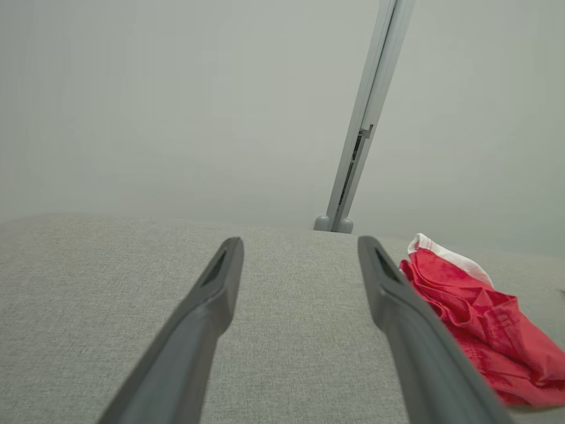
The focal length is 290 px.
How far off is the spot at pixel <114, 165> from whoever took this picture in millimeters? 718 mm.
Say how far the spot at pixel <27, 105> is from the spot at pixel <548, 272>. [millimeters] 1093 mm.
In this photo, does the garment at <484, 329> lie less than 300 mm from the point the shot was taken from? Yes.
